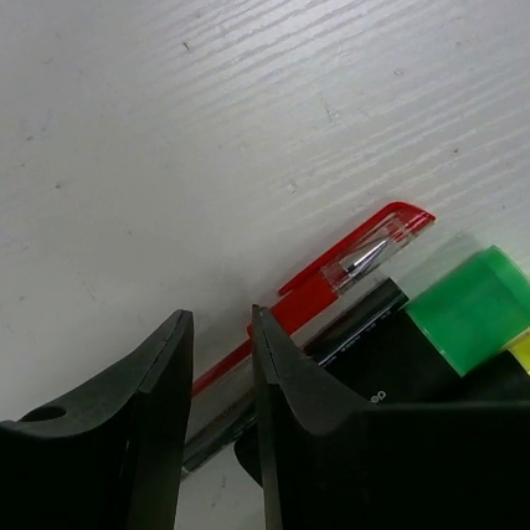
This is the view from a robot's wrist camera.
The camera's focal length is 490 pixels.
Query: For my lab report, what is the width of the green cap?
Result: approximately 32 mm
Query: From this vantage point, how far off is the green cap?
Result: approximately 140 mm
